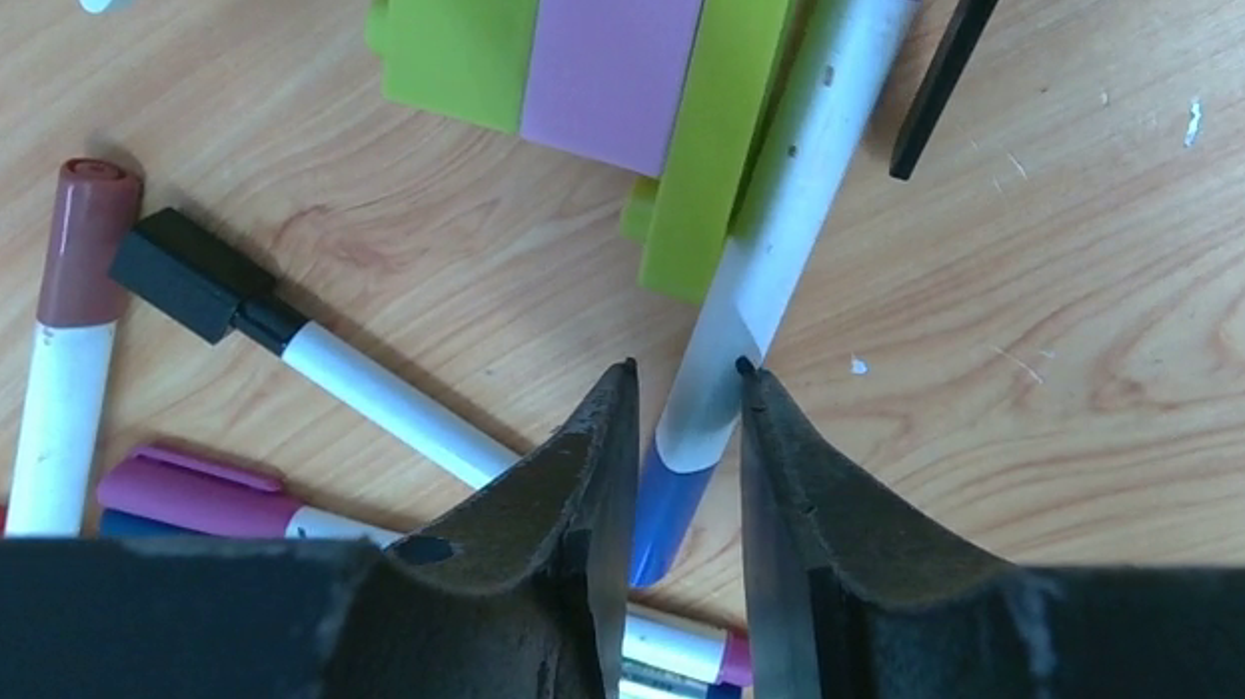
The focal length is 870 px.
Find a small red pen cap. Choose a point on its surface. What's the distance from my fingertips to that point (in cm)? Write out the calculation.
Where the fingertips would meet: at (691, 380), depth ≈ 14.9 cm
Small red pen cap: at (98, 196), depth ≈ 15.2 cm
Forward = object depth − fingertip depth = 15.2 − 14.9 = 0.3 cm
Right of the fingertips ≈ -10.5 cm
Down from the fingertips ≈ -3.2 cm
Distance = √(forward² + right² + down²) = √(0.3² + (-10.5)² + (-3.2)²) = 11.0 cm
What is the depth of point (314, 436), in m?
0.177
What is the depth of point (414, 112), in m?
0.146
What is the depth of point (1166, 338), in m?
0.141
